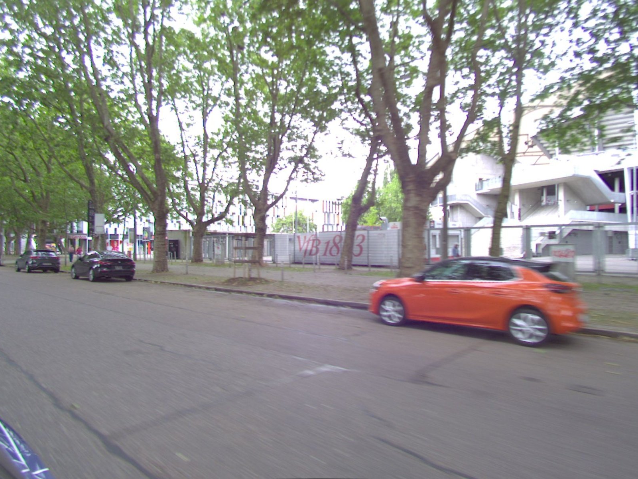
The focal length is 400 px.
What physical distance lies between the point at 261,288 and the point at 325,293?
9.43 ft

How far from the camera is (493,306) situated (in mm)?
6664

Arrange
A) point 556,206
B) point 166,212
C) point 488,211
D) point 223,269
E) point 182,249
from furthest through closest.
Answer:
point 488,211 → point 556,206 → point 182,249 → point 223,269 → point 166,212

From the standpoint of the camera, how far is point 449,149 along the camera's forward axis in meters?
10.9

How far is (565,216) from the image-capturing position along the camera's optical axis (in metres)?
54.9

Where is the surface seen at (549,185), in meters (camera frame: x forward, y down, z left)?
(56.81, -7.62, -33.07)

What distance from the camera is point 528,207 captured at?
62056mm

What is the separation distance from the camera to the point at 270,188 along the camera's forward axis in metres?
29.9

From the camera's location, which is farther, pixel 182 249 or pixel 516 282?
pixel 182 249

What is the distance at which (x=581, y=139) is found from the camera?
21928 mm

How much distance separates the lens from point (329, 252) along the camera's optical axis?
3106cm

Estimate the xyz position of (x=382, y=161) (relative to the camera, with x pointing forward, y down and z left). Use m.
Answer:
(27.81, -5.32, -4.41)

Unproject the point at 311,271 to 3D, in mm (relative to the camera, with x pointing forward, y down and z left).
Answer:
(23504, 1823, 472)

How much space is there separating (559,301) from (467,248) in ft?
60.1

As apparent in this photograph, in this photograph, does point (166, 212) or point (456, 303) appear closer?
point (456, 303)

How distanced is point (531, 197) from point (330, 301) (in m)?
61.2

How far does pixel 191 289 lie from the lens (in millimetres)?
15681

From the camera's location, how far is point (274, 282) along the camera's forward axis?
1728 centimetres

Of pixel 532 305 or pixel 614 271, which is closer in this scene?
pixel 532 305

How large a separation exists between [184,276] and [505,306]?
18179 mm

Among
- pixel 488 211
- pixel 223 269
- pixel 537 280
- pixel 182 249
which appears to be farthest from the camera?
pixel 488 211

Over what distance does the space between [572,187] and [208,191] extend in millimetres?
49261

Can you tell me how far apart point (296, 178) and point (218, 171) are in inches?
326
